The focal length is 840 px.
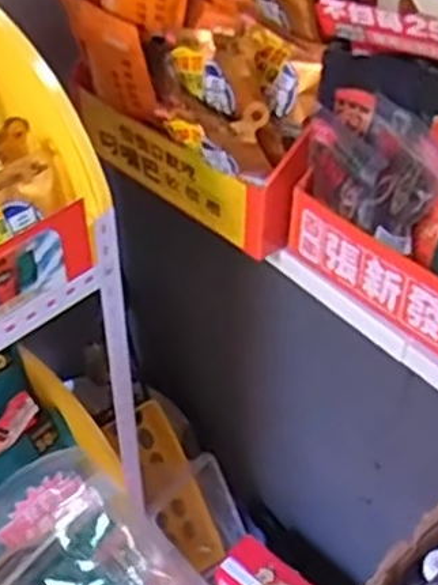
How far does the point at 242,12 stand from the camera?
85.5cm

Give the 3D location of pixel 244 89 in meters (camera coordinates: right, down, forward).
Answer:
(0.023, -0.193, 0.840)

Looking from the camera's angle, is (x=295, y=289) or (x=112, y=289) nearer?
(x=112, y=289)

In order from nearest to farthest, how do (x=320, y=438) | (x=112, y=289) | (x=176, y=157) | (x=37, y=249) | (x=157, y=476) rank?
(x=37, y=249)
(x=112, y=289)
(x=176, y=157)
(x=320, y=438)
(x=157, y=476)

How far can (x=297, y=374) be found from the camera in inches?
40.51

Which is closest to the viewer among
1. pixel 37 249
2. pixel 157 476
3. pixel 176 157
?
pixel 37 249

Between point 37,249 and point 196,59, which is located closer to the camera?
point 37,249

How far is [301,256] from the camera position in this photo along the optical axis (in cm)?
91.5

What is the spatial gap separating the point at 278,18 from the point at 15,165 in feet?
0.912

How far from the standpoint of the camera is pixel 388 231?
0.812 meters

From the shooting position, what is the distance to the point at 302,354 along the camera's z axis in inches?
39.23

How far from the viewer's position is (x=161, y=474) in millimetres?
1218

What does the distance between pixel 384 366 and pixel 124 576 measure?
0.585 metres

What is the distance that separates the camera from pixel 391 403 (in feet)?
2.950

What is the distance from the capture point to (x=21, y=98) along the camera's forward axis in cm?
79.2

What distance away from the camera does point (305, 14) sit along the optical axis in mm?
798

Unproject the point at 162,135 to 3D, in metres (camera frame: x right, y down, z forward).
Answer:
(-0.063, -0.170, 0.948)

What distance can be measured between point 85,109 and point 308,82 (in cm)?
30.5

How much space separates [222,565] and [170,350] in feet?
1.122

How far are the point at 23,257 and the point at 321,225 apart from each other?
311 mm

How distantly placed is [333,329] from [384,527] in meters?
0.283

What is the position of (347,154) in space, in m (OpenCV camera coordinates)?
(0.120, -0.128, 0.816)

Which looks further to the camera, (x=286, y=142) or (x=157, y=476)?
(x=157, y=476)
